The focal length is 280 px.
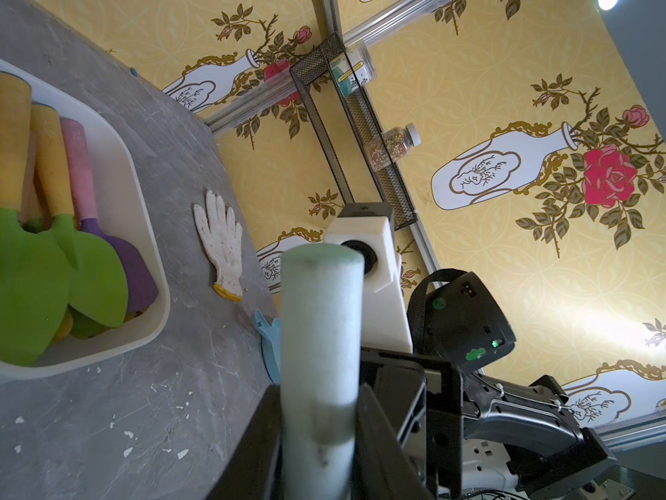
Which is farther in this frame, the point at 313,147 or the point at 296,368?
the point at 313,147

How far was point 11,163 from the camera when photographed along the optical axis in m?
0.19

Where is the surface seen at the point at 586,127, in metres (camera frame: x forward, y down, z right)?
(0.659, -0.257, 0.563)

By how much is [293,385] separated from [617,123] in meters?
0.90

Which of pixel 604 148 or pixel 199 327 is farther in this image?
pixel 604 148

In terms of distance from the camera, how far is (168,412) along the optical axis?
312 millimetres

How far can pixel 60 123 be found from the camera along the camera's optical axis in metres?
0.26

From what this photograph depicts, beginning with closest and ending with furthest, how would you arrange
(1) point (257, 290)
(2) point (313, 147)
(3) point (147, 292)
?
(3) point (147, 292) < (1) point (257, 290) < (2) point (313, 147)

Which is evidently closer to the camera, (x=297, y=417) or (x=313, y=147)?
(x=297, y=417)

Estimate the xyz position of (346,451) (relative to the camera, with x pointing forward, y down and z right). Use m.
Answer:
(0.076, 0.050, 0.003)

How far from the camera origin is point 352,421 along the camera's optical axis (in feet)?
0.25

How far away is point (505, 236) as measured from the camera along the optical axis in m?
0.69

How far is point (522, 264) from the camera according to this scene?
2.250 feet

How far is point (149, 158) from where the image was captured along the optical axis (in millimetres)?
440

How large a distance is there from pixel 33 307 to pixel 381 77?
77.9 cm

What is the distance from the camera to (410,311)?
0.24 metres

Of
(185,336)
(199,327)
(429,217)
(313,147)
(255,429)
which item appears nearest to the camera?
(255,429)

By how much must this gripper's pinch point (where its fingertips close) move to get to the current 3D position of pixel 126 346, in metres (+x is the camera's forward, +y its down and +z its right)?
(0.129, 0.028, -0.168)

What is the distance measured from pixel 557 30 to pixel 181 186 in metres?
0.88

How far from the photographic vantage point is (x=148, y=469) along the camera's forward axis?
0.885ft

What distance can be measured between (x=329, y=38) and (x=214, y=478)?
83.0 cm

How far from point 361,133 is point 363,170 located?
83 mm

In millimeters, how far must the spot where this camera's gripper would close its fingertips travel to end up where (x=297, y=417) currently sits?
24

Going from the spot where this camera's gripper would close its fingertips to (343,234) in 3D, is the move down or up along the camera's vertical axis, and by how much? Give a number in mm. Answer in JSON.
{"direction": "up", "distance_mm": 55}

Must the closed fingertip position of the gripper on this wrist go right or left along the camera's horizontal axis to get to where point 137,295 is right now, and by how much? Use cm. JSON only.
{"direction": "left", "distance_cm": 18.9}

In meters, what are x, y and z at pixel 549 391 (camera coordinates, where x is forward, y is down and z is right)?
(0.343, 0.151, 0.246)

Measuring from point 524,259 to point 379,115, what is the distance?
0.47 metres
